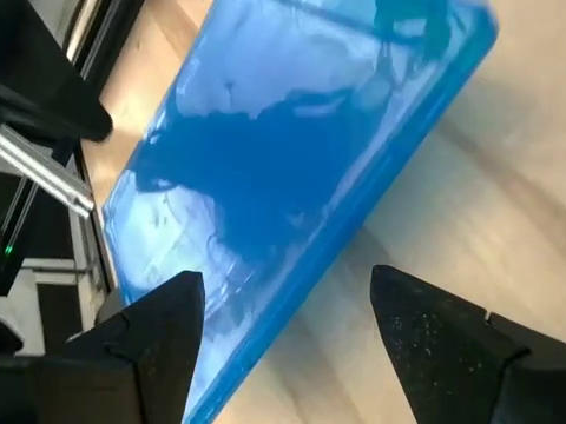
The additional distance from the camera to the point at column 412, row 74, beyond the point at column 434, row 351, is 0.026 m.
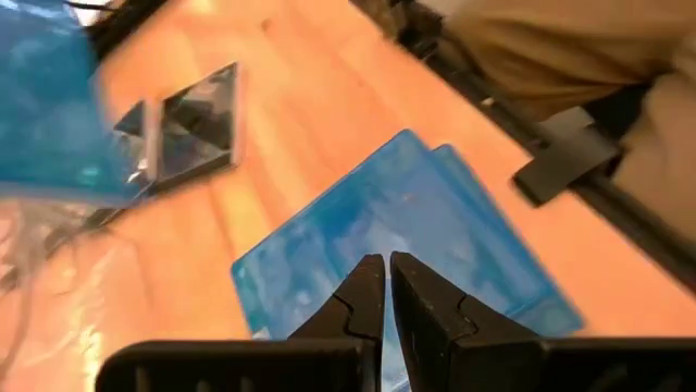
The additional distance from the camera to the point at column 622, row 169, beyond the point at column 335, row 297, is 0.140 m.
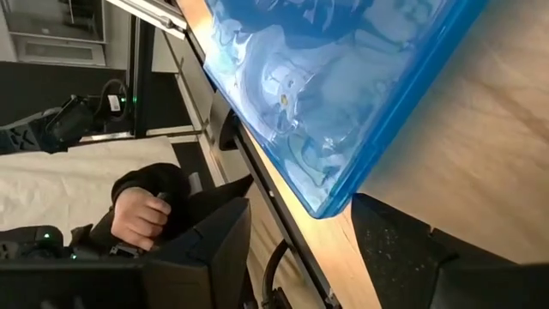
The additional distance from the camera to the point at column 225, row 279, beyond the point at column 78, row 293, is 0.034 m.
